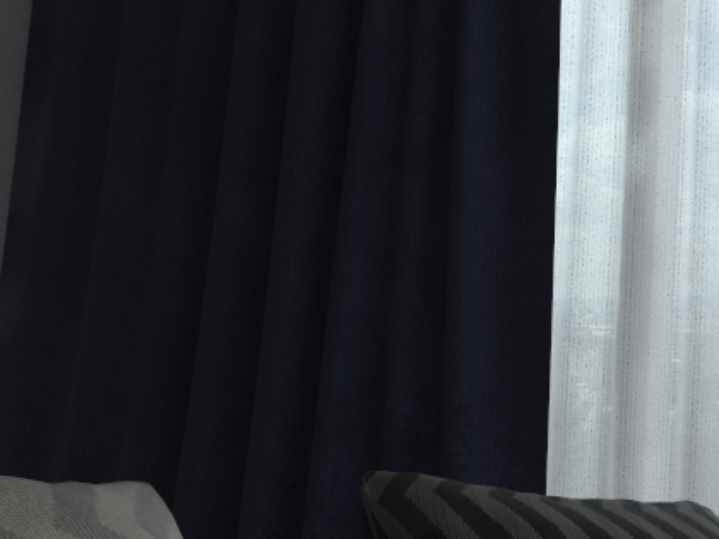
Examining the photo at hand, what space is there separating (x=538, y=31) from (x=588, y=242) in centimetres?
46

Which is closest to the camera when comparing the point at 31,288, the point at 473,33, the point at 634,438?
the point at 634,438

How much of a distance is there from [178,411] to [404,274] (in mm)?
705

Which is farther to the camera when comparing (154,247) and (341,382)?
(154,247)

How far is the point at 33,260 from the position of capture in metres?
3.87

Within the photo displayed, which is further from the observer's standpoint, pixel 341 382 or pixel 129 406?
pixel 129 406

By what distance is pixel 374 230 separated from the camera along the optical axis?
3302 millimetres

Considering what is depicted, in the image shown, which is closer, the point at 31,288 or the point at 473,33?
the point at 473,33

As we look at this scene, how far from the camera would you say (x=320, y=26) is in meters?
3.45

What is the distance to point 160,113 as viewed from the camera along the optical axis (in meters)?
3.77

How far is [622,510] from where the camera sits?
2.02 metres

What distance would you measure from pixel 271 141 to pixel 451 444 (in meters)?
0.92

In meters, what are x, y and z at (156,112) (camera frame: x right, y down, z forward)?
(-0.50, -0.39, 3.77)

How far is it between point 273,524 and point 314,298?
0.50 m

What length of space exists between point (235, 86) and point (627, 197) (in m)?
1.04

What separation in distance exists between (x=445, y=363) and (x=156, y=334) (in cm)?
81

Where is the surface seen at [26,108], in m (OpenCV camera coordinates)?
(-0.87, -0.42, 4.03)

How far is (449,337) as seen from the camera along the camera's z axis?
3108mm

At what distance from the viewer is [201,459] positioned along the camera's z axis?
3.42 meters

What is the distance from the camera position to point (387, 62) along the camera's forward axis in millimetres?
3359

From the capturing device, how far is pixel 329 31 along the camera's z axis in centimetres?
345

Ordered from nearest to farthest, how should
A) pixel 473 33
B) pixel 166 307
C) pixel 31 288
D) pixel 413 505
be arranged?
pixel 413 505 → pixel 473 33 → pixel 166 307 → pixel 31 288

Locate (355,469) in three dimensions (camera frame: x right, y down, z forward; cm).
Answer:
(-1, 43, 323)
